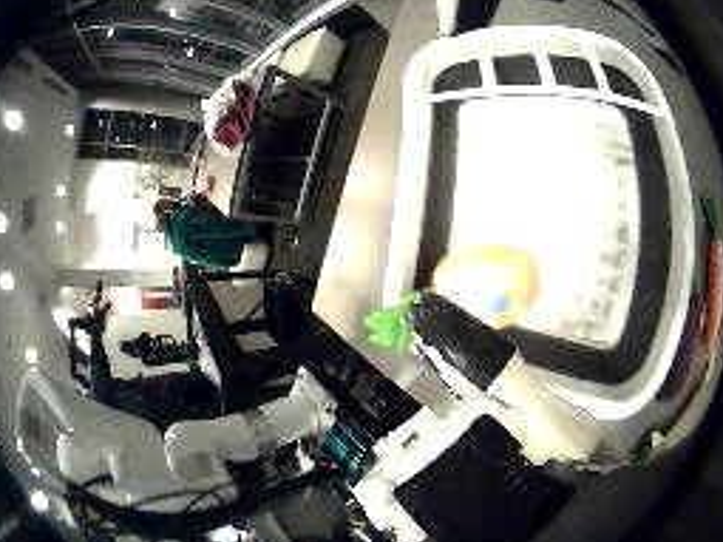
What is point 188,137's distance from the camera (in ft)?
12.608

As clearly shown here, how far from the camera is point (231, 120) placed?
0.923 m

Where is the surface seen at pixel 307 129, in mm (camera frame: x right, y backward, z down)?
(-434, -1540, -1194)

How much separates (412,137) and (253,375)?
69.1 cm

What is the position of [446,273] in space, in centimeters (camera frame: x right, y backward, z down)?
(7.9, -19.2, 0.3)

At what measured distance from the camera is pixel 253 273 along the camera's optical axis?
1.247m

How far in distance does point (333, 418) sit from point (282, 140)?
7.429 feet

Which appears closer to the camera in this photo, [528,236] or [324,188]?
[528,236]

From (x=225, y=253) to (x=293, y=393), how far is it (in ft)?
5.227

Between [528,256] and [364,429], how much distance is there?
0.393m

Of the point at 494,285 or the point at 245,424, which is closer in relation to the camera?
the point at 494,285

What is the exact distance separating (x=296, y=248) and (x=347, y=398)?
1.429m

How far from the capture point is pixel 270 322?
4.368 ft

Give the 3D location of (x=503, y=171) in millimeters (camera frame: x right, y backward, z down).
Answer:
(188, -234, -126)

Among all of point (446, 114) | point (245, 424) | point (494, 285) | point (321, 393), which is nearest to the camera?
point (494, 285)

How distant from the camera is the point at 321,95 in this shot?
43.81 inches

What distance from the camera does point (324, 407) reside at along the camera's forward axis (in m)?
0.404

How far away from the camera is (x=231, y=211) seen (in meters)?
1.058

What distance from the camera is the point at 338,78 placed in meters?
1.344

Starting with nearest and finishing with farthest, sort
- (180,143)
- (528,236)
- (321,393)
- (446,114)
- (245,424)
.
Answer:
(528,236)
(446,114)
(245,424)
(321,393)
(180,143)

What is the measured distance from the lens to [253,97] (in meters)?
0.888

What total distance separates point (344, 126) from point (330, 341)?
139.3 centimetres

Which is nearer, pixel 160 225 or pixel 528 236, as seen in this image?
pixel 528 236
